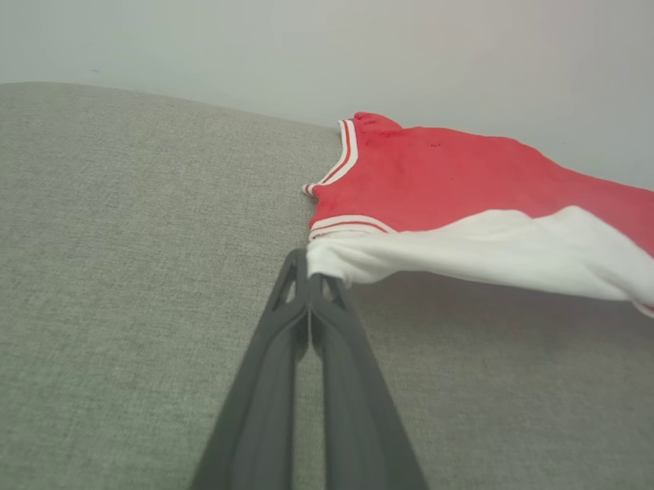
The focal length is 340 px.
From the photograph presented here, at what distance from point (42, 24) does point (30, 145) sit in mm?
364

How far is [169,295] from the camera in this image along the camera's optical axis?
17.3 cm

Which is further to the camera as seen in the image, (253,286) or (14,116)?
(14,116)

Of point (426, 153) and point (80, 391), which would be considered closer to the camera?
point (80, 391)

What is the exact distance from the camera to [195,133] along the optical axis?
0.956 feet

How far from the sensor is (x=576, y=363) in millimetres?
196

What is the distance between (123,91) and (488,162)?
0.389 meters

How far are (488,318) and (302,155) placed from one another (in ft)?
0.641

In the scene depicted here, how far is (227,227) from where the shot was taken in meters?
0.213

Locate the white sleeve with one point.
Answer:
(503, 251)

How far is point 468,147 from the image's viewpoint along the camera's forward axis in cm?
36.6

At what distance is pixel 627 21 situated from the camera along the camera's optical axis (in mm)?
416

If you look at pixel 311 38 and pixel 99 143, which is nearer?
pixel 99 143

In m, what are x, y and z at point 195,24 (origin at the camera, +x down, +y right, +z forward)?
(-0.299, -0.177, 0.437)

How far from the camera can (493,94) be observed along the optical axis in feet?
1.616

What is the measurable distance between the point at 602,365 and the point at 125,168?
1.103 ft

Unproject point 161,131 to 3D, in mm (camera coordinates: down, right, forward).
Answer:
(-98, -143, 283)

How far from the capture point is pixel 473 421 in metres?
0.162
